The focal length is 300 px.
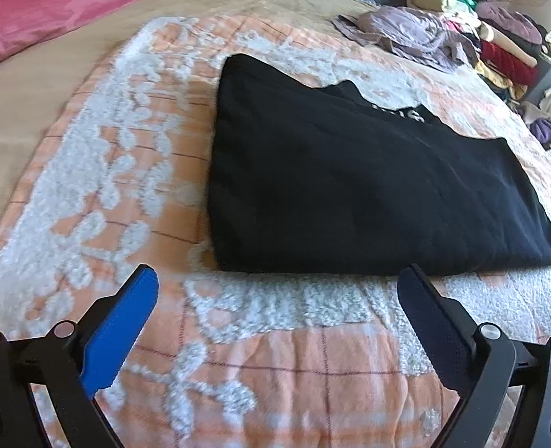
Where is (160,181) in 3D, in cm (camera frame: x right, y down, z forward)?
(-8.4, -3.0, 20.6)

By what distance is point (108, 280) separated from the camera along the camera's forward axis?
150 mm

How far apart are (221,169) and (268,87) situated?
10.0cm

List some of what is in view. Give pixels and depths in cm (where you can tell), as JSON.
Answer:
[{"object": "black garment", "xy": [367, 179], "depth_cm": 21.4}, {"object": "pink duvet", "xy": [2, 1]}]

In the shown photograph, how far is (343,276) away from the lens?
19.3cm

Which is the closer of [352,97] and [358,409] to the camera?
[358,409]

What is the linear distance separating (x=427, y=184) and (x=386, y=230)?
0.297 ft

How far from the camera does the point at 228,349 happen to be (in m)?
0.15

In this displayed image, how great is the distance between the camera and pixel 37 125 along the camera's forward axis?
0.21 meters

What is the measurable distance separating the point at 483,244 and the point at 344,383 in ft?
0.58

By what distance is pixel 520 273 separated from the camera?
0.23 m

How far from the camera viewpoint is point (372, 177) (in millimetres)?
218

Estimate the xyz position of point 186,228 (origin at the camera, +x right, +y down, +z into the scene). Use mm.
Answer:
(-58, 3, 188)

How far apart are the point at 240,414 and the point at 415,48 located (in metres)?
0.86

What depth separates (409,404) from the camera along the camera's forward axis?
141 mm

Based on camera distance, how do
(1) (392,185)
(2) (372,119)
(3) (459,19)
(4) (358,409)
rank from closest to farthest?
(4) (358,409) → (1) (392,185) → (2) (372,119) → (3) (459,19)

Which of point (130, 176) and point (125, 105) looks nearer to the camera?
point (130, 176)

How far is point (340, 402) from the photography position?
0.14 metres
